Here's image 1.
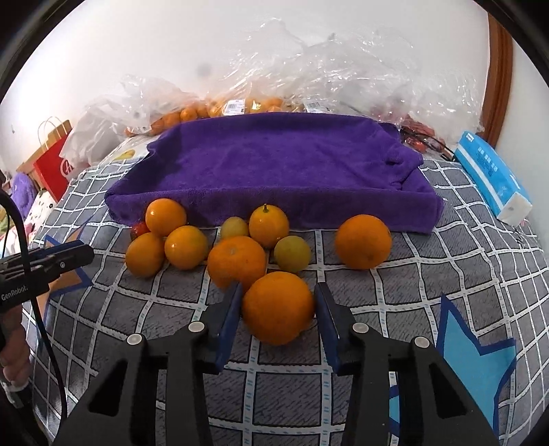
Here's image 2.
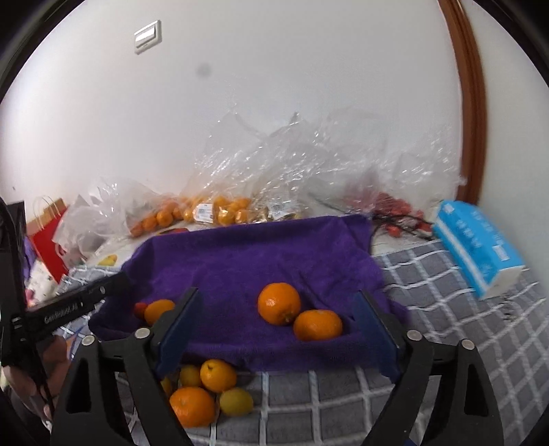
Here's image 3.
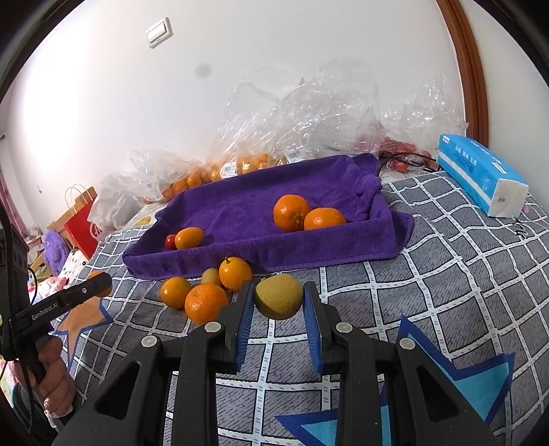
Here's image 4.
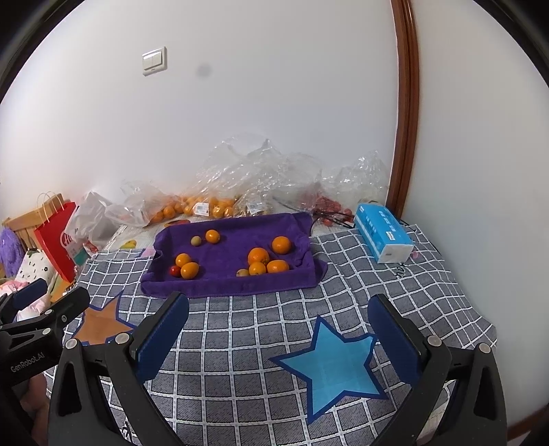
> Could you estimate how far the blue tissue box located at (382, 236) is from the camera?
39.9 centimeters
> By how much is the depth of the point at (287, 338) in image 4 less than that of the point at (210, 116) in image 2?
10.9 centimeters
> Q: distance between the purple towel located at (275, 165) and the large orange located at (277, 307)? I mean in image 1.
18.8 centimeters
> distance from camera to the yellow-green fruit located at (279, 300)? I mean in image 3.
10.6 centimeters
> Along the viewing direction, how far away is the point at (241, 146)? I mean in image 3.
44.6 centimeters
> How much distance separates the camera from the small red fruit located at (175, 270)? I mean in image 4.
38.6 centimeters
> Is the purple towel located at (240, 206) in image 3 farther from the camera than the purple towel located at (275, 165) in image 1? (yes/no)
yes
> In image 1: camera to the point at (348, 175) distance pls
22.2 centimeters
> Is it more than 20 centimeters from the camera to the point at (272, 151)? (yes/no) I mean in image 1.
yes
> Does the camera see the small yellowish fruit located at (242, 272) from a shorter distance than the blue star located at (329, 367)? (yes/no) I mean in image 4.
no
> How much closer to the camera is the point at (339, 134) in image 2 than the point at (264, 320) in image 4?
9.6 centimeters
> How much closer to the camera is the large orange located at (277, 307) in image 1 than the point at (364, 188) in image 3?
13.5 centimeters
